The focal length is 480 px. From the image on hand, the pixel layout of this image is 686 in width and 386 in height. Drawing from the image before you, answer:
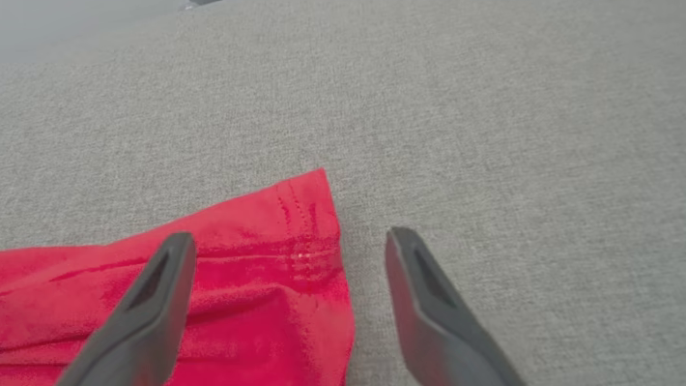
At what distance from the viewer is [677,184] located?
17.7 centimetres

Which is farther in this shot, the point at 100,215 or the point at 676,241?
the point at 100,215

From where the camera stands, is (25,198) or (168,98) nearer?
(25,198)

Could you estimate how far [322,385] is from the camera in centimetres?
13.4

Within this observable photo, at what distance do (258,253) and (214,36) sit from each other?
194 millimetres

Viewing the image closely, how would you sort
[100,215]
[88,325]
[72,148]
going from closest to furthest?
[88,325] < [100,215] < [72,148]

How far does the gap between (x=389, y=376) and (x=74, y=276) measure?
0.367ft

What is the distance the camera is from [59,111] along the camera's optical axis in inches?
10.69

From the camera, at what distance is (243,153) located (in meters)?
0.210

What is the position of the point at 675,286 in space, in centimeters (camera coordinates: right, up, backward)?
(10.2, -2.8, -15.8)

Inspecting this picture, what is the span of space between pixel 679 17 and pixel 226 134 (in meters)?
0.215

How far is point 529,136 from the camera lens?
0.199m

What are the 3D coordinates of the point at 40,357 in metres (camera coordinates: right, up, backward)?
(-0.105, -0.058, -0.155)

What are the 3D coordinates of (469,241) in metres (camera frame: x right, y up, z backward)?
(0.044, -0.017, -0.176)

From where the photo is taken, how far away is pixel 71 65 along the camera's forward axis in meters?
0.311

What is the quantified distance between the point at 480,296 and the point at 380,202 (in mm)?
50

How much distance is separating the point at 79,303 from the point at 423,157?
14.1 centimetres

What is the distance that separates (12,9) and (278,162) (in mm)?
594

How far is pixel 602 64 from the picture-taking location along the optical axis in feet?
0.704

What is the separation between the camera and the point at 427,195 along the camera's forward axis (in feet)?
0.620

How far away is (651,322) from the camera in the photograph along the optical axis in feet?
0.504

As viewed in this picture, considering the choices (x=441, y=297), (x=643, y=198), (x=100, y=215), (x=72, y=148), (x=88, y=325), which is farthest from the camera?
(x=72, y=148)

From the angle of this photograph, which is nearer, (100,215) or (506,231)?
(506,231)
